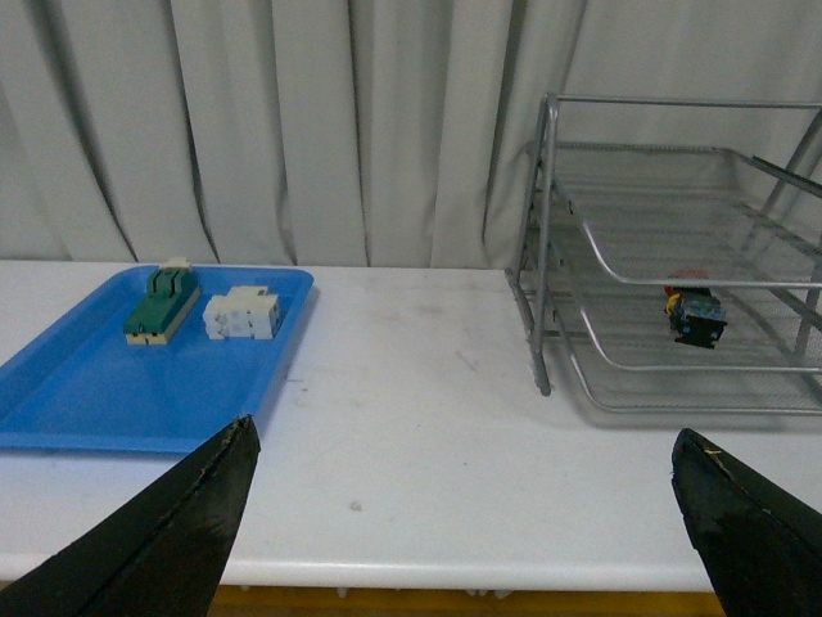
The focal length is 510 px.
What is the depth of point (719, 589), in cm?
8.5
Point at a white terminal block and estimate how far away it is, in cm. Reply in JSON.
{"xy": [242, 315], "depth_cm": 56.6}
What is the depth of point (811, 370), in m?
0.485
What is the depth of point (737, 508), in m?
0.080
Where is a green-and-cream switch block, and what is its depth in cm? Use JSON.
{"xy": [162, 305], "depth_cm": 59.0}
